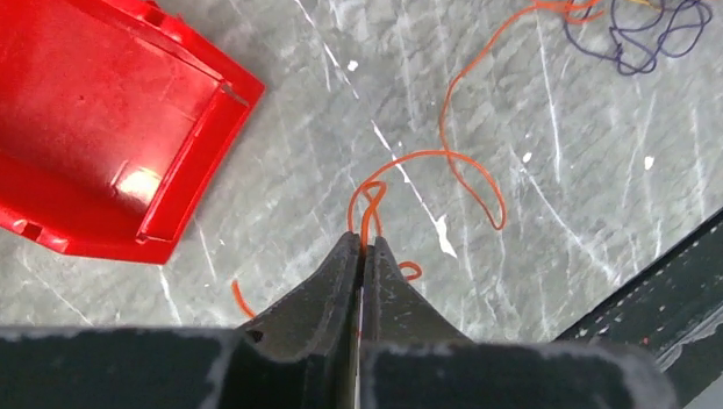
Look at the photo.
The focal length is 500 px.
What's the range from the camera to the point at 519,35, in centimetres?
~34.9 cm.
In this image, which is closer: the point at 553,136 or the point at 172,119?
The point at 172,119.
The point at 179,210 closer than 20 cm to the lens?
No.
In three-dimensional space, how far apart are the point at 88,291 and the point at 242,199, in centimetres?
~10.7 cm.
